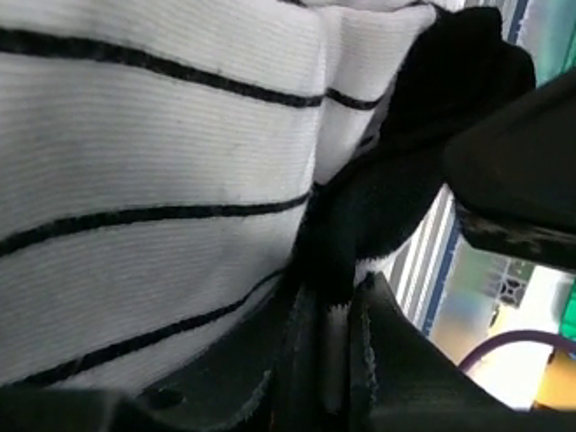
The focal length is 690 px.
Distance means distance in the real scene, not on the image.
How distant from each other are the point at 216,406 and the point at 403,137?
79 mm

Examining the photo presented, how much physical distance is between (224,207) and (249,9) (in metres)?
0.028

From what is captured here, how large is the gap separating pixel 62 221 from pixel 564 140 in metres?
0.073

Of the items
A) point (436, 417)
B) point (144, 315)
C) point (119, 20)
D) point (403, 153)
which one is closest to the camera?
point (436, 417)

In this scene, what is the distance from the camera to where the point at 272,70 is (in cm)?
9.9

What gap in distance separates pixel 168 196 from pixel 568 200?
59 millimetres

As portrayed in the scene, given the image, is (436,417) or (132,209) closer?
(436,417)

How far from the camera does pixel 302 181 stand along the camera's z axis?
116 millimetres

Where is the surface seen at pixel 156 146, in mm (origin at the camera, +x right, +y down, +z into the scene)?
(-16, -9, 85)

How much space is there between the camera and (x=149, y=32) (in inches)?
3.07

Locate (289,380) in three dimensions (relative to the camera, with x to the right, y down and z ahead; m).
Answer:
(0.000, 0.020, 0.085)

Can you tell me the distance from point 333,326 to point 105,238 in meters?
0.036

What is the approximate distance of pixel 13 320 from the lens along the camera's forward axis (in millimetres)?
76

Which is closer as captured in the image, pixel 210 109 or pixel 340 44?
pixel 210 109

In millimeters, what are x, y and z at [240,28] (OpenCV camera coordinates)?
(-6, -25, 91)

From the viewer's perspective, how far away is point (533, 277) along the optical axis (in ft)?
2.689

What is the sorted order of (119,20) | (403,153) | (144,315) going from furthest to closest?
(403,153), (144,315), (119,20)

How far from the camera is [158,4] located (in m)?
0.078

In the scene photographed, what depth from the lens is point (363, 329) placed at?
10.0 cm

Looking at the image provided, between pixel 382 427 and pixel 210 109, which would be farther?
pixel 210 109

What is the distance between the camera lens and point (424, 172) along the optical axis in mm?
142

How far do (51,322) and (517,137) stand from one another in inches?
2.84

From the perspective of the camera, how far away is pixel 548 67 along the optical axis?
0.464 meters
